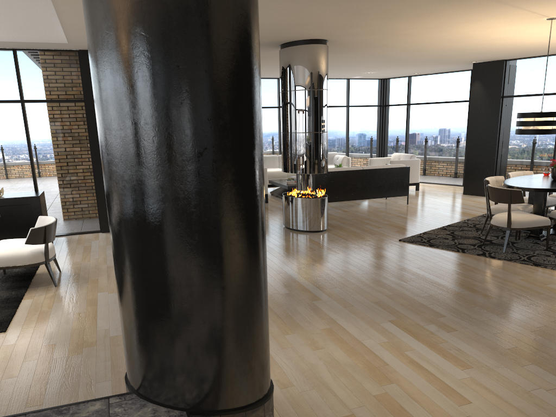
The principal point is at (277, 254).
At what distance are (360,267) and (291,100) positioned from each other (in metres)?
2.88

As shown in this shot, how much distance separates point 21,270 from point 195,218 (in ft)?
14.6

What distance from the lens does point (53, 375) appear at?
10.8ft

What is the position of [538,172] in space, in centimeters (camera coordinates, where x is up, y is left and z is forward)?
(161, -516, 949)

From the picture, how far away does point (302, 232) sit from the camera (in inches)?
291

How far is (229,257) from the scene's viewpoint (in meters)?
2.23

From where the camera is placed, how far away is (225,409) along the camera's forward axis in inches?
95.7

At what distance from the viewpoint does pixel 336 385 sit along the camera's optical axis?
3.06 m

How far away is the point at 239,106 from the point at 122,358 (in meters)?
2.20

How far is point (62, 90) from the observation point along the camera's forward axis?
23.3 ft

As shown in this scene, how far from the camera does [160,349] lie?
7.88ft

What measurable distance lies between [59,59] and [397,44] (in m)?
5.00

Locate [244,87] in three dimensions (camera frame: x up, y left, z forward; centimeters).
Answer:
(73, 15, 209)

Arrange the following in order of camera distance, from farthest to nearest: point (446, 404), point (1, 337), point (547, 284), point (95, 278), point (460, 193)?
1. point (460, 193)
2. point (95, 278)
3. point (547, 284)
4. point (1, 337)
5. point (446, 404)

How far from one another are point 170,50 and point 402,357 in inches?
98.4

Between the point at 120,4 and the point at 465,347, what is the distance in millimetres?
3074

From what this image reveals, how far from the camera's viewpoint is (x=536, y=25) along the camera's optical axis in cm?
603

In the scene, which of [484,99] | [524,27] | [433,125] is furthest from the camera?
[433,125]

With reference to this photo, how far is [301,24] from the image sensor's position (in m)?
5.59

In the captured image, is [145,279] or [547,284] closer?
[145,279]

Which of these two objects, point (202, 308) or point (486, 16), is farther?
point (486, 16)

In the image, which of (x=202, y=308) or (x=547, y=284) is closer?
(x=202, y=308)

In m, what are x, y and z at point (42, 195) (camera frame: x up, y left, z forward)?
(0.86, 3.41, 6.93)
